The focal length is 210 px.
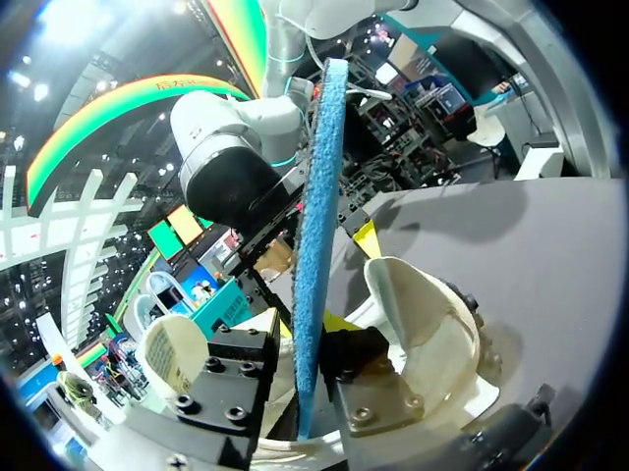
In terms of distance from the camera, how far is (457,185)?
33.7 centimetres

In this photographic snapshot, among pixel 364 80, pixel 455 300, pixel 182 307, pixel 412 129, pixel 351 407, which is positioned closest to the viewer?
pixel 351 407

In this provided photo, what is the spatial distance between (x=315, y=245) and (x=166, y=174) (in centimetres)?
714.7

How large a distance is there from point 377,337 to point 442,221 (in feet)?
0.975

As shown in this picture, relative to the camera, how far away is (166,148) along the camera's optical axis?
4.536 meters

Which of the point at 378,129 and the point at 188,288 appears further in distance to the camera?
the point at 188,288

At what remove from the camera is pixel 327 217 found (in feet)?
0.202

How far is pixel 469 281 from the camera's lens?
0.161m

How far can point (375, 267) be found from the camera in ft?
0.345

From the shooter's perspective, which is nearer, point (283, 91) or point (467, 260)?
point (467, 260)

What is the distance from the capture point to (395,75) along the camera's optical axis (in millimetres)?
3815

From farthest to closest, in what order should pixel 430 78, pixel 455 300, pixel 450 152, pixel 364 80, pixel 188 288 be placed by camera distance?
pixel 188 288 → pixel 430 78 → pixel 450 152 → pixel 364 80 → pixel 455 300

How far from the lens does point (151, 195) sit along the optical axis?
5.325 metres

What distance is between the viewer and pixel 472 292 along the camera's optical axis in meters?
0.147

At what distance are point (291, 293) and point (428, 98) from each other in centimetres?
500.0

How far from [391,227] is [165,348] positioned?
466 mm

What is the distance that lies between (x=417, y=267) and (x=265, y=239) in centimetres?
20.7

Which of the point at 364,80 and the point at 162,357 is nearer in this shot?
the point at 162,357

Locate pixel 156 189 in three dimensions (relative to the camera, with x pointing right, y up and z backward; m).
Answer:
(-4.906, 1.467, -5.404)

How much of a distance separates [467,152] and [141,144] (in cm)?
688.4

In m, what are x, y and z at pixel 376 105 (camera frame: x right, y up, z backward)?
(0.870, 1.609, -2.122)

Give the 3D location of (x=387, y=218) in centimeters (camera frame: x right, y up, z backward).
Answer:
(21.4, 4.3, -52.3)

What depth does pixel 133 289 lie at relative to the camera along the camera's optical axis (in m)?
5.038
